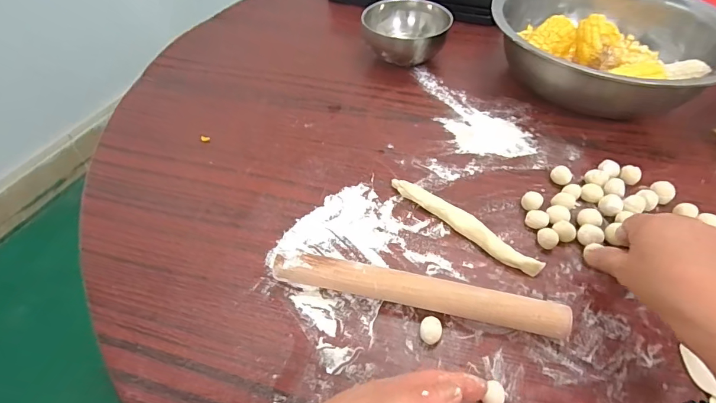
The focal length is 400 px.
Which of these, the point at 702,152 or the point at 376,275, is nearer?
the point at 376,275

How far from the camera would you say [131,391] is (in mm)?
316

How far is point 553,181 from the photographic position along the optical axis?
0.455m

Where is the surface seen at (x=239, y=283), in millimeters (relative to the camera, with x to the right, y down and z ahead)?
(-110, 76, 379)

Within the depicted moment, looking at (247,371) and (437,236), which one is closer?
(247,371)

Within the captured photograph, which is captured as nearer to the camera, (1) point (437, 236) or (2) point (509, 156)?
(1) point (437, 236)

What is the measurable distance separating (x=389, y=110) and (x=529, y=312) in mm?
337

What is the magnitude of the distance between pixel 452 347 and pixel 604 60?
0.438 m

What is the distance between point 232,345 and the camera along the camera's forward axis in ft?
1.117

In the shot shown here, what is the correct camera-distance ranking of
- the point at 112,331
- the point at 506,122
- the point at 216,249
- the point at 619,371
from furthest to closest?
1. the point at 506,122
2. the point at 216,249
3. the point at 112,331
4. the point at 619,371

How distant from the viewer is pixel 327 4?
84.3 centimetres

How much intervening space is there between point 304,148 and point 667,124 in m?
0.489

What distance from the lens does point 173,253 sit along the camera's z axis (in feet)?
1.359

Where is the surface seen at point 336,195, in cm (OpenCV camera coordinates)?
(-2.3, -0.6, 44.8)

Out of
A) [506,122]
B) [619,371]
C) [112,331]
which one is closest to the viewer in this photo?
[619,371]

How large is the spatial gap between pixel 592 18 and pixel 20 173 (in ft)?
5.713

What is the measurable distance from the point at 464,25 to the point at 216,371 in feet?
2.240

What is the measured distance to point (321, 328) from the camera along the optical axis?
1.132 ft

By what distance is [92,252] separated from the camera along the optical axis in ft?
1.313

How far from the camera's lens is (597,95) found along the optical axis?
50.7cm

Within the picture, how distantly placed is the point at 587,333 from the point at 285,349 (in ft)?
0.845

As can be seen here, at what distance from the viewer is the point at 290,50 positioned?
698 mm

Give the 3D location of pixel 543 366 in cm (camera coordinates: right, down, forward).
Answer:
(15.1, 13.4, 31.9)
